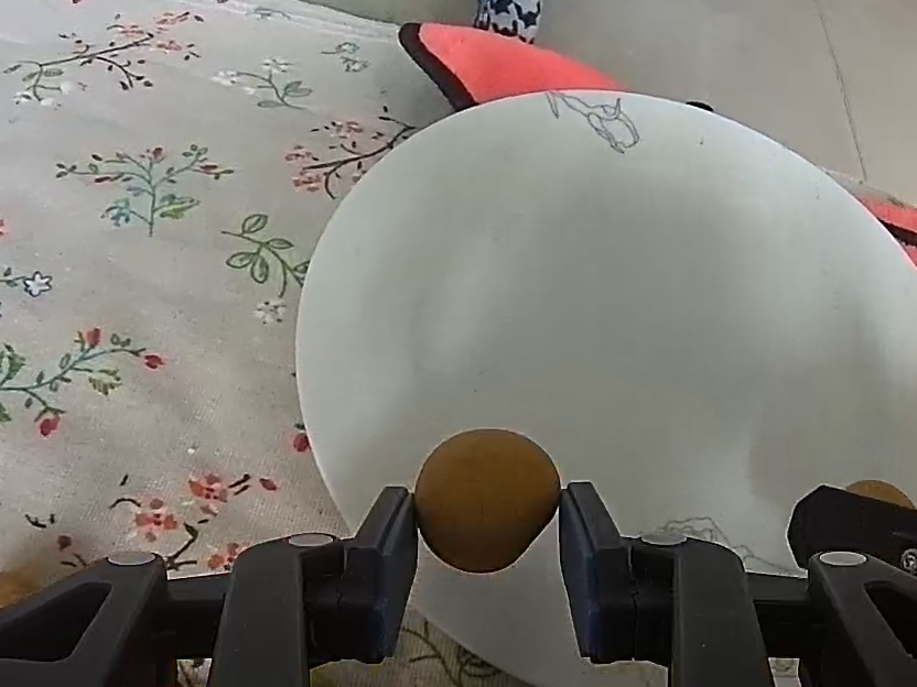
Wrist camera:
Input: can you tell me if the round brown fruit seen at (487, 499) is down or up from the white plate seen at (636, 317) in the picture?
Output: down
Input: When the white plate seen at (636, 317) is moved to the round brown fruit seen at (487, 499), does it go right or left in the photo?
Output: left
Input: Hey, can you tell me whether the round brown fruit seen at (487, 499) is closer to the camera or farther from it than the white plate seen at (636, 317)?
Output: closer
